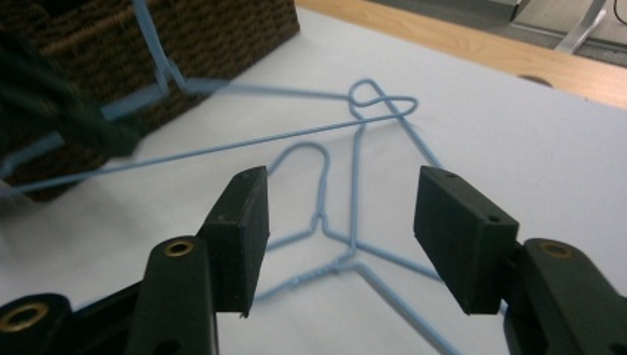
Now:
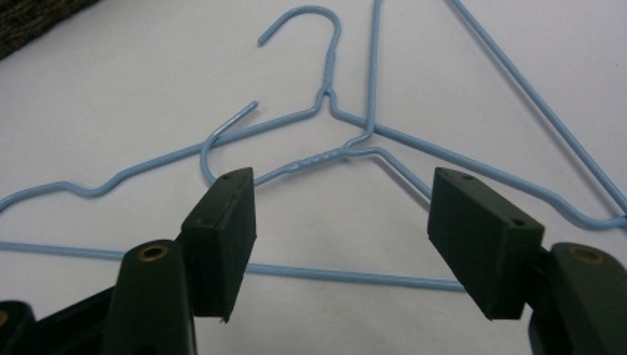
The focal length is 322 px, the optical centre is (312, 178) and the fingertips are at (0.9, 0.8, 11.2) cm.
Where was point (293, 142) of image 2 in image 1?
[295, 258]
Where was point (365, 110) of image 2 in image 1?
[349, 228]
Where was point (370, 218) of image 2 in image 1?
[355, 321]
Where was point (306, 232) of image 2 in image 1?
[306, 335]
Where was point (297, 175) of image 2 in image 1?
[299, 287]
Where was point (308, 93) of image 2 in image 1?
[305, 216]
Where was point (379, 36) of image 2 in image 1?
[358, 165]
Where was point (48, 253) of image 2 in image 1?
out of view
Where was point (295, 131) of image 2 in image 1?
[296, 249]
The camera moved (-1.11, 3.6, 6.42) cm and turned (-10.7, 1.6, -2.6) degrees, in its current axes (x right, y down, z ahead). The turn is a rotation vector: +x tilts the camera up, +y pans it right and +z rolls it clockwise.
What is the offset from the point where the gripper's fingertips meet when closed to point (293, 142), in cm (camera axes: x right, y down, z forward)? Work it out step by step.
In image 1: (295, 258)
Lens distortion: small
Corrected for the turn = (295, 258) rotated by (10.7, -1.6, 2.6) degrees = (284, 195)
Shift in y = 195 − 142 = 53 px
Pixels from centre = 195 − 178 = 17 px
Depth = (focal length × move down − pixels from centre × move ahead) ÷ shift = (322 × 3.6 − 17 × 6.42) ÷ 53 = (1159.2 − 109.14) ÷ 53 = 1050.06 ÷ 53 = 19.8 cm
Right of the camera = (x − centre x) × depth ÷ focal length = (293 − 312) × 19.8 ÷ 322 = -1.2 cm
Down from the camera = (y − centre y) × depth ÷ focal length = (142 − 178) × 19.8 ÷ 322 = -2.2 cm
From the fingertips = (right, down, depth) − fingertips = (-1.2, -2.2, 19.8) − (0.9, 0.8, 11.2) = (-2.1, -3.0, 8.6) cm
If I closed now, would that point be between the fingertips? no
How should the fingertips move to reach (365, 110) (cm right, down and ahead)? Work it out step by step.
In image 1: (349, 228)
Lens distortion: small
Corrected for the turn = (349, 228) rotated by (10.7, -1.6, 2.6) degrees = (339, 169)
Shift in y = 169 − 110 = 59 px
Pixels from centre = 169 − 178 = -9 px
Depth = (focal length × move down − pixels from centre × move ahead) ÷ shift = (322 × 3.6 − (-9) × 6.42) ÷ 59 = (1159.2 − (-57.78)) ÷ 59 = 1216.98 ÷ 59 = 20.6 cm
Right of the camera = (x − centre x) × depth ÷ focal length = (365 − 312) × 20.6 ÷ 322 = 3.4 cm
Down from the camera = (y − centre y) × depth ÷ focal length = (110 − 178) × 20.6 ÷ 322 = -4.4 cm
From the fingertips = (right, down, depth) − fingertips = (3.4, -4.4, 20.6) − (0.9, 0.8, 11.2) = (2.5, -5.2, 9.4) cm
If I closed now, would that point be between the fingertips? no
